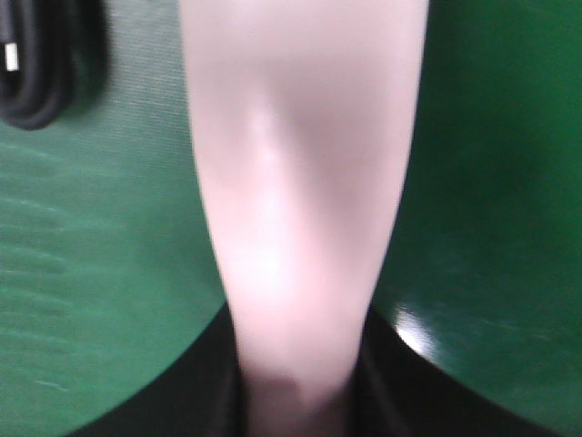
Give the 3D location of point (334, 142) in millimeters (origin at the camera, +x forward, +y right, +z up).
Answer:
(77, 7, 10)

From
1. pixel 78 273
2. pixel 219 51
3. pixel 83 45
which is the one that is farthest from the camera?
pixel 78 273

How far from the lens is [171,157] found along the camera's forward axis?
0.524ft

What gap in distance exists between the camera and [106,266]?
0.581 ft

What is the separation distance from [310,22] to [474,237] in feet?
0.35

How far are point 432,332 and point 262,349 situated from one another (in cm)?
12.8

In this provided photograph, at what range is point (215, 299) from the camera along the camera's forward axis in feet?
0.60

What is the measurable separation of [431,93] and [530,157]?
36 millimetres

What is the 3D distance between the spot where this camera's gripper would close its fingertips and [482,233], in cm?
7.0

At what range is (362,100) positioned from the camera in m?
0.07

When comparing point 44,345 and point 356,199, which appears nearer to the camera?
point 356,199

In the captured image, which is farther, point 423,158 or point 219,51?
point 423,158

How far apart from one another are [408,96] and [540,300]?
0.427 feet

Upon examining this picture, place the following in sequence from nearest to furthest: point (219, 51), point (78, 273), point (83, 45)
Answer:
point (219, 51)
point (83, 45)
point (78, 273)

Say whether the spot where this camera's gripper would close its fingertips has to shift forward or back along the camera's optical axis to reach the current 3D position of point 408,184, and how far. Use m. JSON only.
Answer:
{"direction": "forward", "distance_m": 0.042}

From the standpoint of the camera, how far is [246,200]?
7.9 cm

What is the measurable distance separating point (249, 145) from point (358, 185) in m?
0.02

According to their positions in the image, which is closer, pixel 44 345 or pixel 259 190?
pixel 259 190

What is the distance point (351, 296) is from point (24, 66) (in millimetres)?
106

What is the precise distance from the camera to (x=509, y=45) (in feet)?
0.38

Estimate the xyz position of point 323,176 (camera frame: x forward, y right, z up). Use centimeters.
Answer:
(7.8, 0.5, 0.5)

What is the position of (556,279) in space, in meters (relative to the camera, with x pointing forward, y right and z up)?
(0.162, 0.094, -0.028)

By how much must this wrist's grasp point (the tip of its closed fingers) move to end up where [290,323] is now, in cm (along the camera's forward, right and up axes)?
(-3.4, 0.0, 0.7)

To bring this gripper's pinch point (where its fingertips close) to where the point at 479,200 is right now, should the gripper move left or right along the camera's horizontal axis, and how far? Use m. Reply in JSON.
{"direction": "right", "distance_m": 0.058}

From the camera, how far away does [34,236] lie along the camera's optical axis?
6.73 inches

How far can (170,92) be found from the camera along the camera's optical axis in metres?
0.15

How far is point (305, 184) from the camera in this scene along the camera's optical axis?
0.08m
